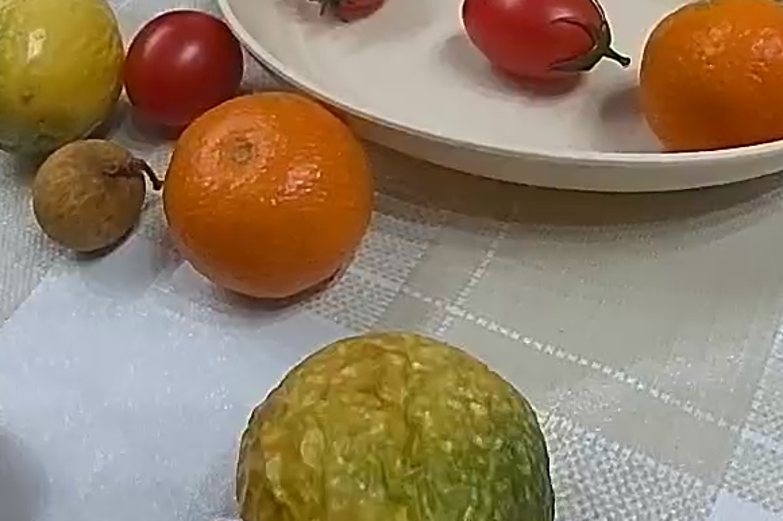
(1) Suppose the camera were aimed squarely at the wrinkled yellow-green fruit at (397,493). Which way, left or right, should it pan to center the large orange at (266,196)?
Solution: Left.
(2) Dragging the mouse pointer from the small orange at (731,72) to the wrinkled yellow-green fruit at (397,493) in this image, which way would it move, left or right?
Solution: Left.
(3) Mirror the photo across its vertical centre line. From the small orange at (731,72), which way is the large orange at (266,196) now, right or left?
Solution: Right.
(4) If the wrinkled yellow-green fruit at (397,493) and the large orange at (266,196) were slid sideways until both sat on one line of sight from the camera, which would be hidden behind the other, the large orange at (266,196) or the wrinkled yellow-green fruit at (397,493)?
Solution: The large orange.
